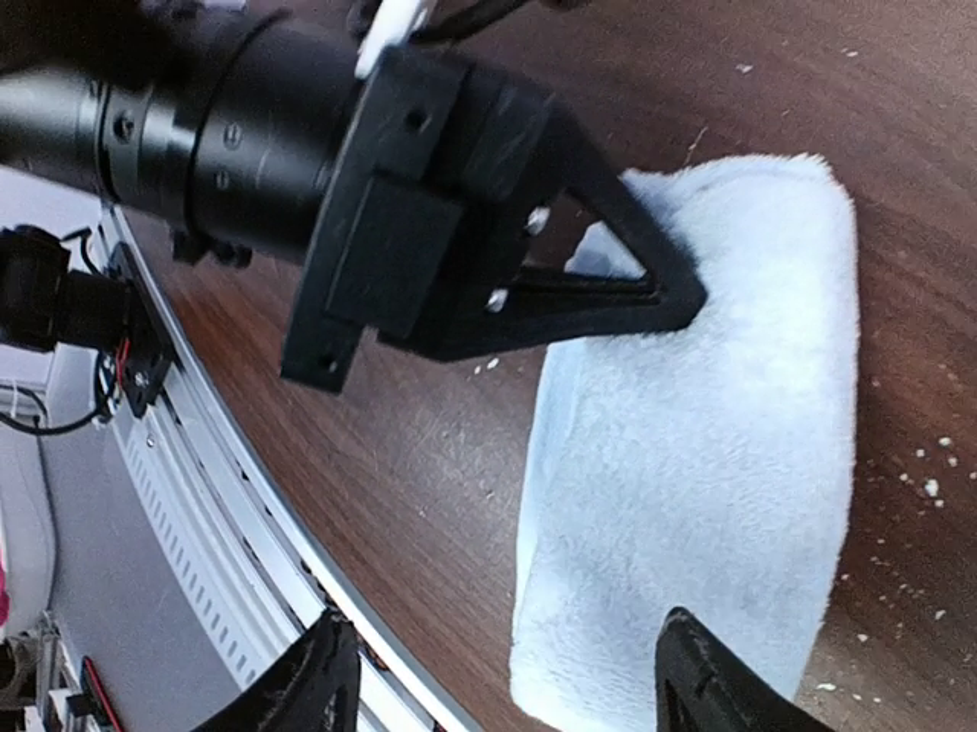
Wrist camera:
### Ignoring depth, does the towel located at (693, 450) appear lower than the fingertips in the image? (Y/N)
N

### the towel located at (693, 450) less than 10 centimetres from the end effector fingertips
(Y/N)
Y

